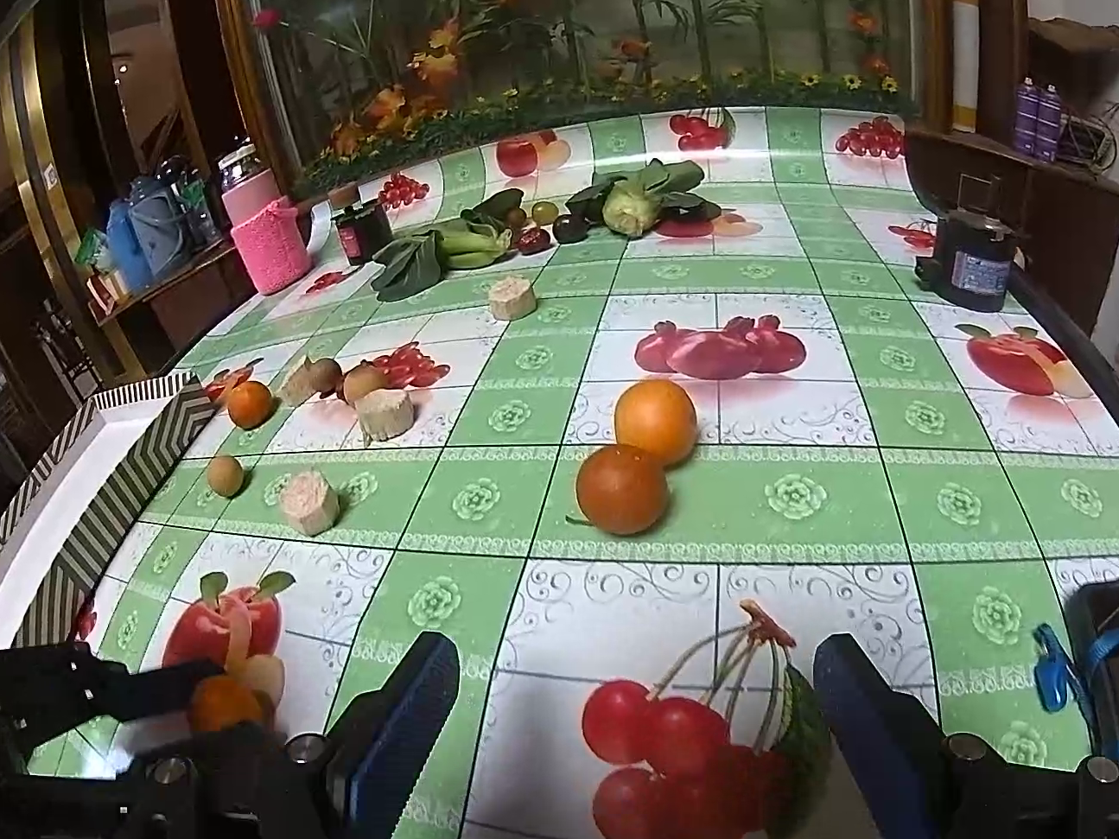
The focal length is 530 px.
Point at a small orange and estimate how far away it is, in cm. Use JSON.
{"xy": [657, 418], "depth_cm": 19.6}
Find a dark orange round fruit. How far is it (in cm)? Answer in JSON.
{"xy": [623, 496], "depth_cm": 17.5}
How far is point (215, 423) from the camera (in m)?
0.304
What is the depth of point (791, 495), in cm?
19.7
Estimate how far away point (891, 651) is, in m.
0.147
